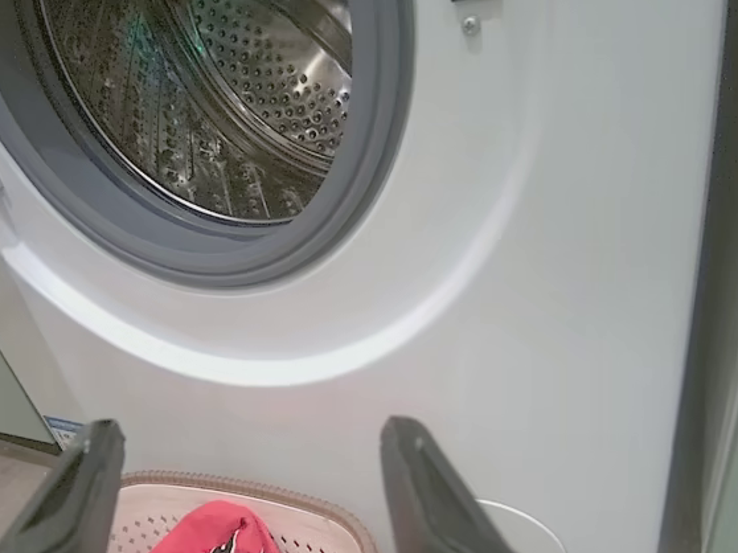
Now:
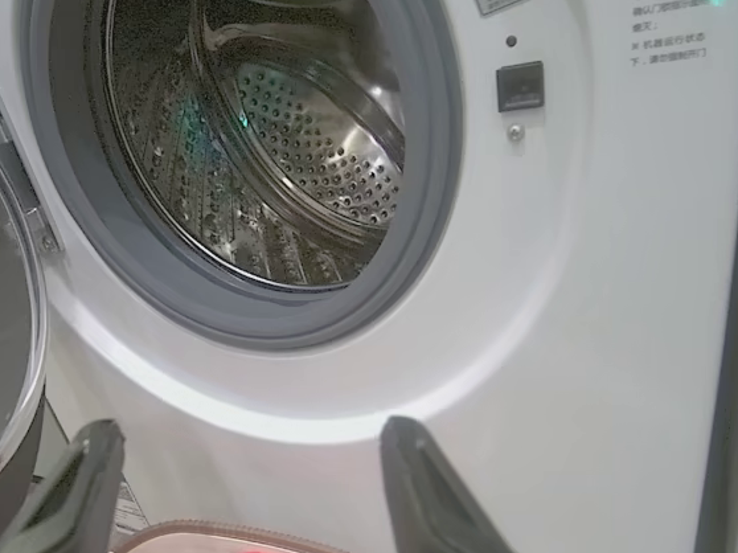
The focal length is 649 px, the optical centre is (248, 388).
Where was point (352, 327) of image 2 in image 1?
[308, 257]
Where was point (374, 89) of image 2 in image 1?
[336, 7]
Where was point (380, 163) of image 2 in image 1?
[345, 91]
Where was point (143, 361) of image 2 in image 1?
[95, 306]
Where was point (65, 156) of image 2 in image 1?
out of view
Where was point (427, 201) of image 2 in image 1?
[379, 112]
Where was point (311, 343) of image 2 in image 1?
[267, 277]
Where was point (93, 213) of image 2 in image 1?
[28, 145]
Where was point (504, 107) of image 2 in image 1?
out of view
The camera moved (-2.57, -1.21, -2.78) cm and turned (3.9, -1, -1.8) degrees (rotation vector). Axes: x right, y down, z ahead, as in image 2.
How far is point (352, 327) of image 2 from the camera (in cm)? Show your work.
Match in image 1: (308, 257)
Lens distortion: small
Without the rotation = (308, 257) rotated by (-3.9, 1, 1.8) degrees = (322, 304)
Parallax in x = 322 − 352 = -30 px
Pixels from centre = 322 − 248 = 74 px
Depth = (focal length × move right − pixels from centre × move ahead) / parallax = (649 × (-2.57) − 74 × (-2.78)) / (-30) = (-1667.93 − (-205.72)) / (-30) = -1462.21 / (-30) = 48.7 cm
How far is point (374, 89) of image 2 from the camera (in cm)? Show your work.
Match in image 1: (336, 7)
Lens distortion: small
Without the rotation = (336, 7) rotated by (-3.9, 1, 1.8) degrees = (355, 66)
Parallax in y = 66 − 89 = -23 px
Pixels from centre = 66 − 388 = -322 px
Depth = (focal length × move down − pixels from centre × move ahead) / parallax = (649 × (-1.21) − (-322) × (-2.78)) / (-23) = (-785.29 − 895.16) / (-23) = -1680.45 / (-23) = 73.1 cm
